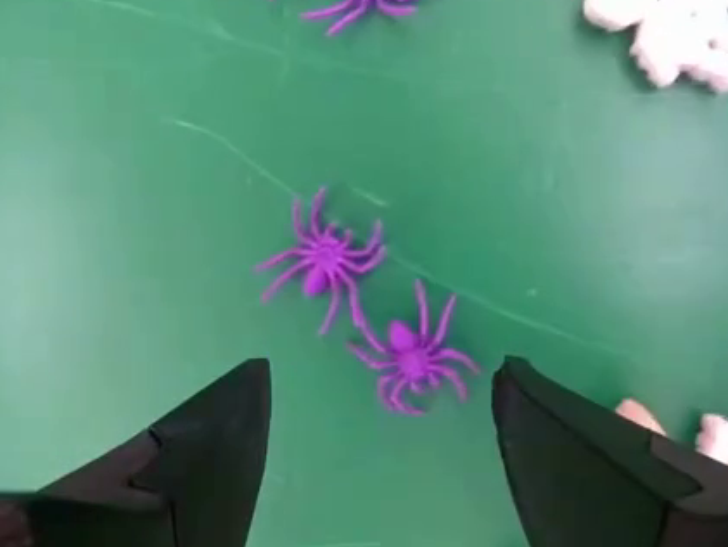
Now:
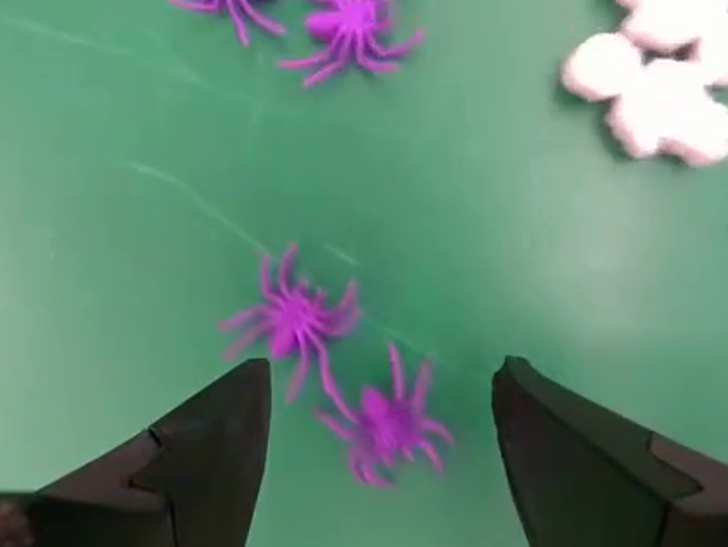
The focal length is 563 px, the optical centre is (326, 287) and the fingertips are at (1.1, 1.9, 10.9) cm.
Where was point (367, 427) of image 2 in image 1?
[395, 358]
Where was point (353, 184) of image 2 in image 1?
[377, 128]
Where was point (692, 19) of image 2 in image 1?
out of view
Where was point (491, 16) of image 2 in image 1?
out of view
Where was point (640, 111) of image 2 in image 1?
[659, 40]
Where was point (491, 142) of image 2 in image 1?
[513, 78]
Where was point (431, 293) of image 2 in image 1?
[455, 231]
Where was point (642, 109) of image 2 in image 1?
[661, 37]
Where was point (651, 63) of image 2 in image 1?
out of view
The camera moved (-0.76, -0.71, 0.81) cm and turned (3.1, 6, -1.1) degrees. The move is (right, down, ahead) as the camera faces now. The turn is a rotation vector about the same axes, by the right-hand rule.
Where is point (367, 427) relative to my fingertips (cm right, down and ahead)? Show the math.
Same point in image 1: (395, 358)
Lens distortion: small
Without the rotation = (395, 358) rotated by (-3.1, -6, 1.1) degrees = (334, 389)
Parallax in y = 389 − 427 = -38 px
Pixels from centre = 389 − 287 = 102 px
Depth = (focal length × move down − pixels from centre × move ahead) / parallax = (563 × (-0.71) − 102 × 0.81) / (-38) = (-399.73 − 82.62) / (-38) = -482.35 / (-38) = 12.7 cm
Right of the camera = (x − centre x) × depth / focal length = (367 − 326) × 12.7 / 563 = 0.9 cm
Down from the camera = (y − centre y) × depth / focal length = (427 − 287) × 12.7 / 563 = 3.2 cm
Offset = (right, down, depth) − fingertips = (0.9, 3.2, 12.7) − (1.1, 1.9, 10.9) = (-0.2, 1.3, 1.8) cm
Would closing now pinch that exact spot? no
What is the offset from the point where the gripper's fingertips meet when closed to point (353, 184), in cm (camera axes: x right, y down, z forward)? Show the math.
Same point in image 1: (377, 128)
Lens distortion: small
Without the rotation = (377, 128) rotated by (-3.1, -6, 1.1) degrees = (320, 161)
Parallax in x = 320 − 353 = -33 px
Pixels from centre = 320 − 326 = -6 px
Depth = (focal length × move right − pixels from centre × move ahead) / parallax = (563 × (-0.76) − (-6) × 0.81) / (-33) = (-427.88 − (-4.86)) / (-33) = -423.02 / (-33) = 12.8 cm
Right of the camera = (x − centre x) × depth / focal length = (353 − 326) × 12.8 / 563 = 0.6 cm
Down from the camera = (y − centre y) × depth / focal length = (184 − 287) × 12.8 / 563 = -2.3 cm
Offset = (right, down, depth) − fingertips = (0.6, -2.3, 12.8) − (1.1, 1.9, 10.9) = (-0.5, -4.2, 1.9) cm
Would closing now pinch that exact spot? no
